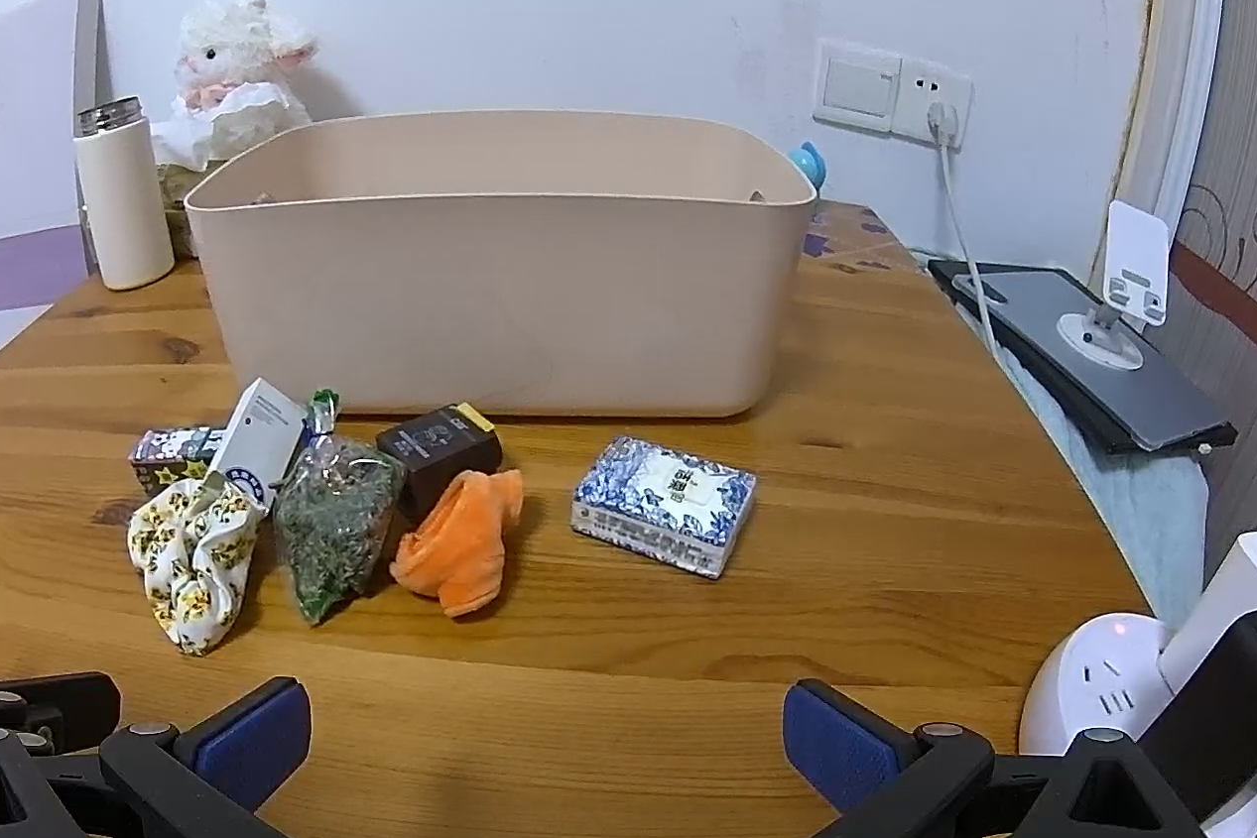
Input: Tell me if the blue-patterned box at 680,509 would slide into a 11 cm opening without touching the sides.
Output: Yep.
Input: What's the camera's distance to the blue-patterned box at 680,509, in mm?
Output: 286
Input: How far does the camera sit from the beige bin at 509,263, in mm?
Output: 299
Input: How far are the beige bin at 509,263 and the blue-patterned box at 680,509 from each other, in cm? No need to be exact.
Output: 12
